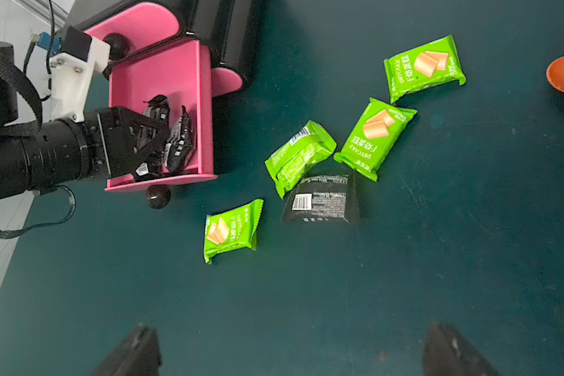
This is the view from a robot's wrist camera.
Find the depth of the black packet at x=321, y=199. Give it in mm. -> 370 millimetres.
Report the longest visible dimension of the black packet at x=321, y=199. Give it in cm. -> 7.7 centimetres.
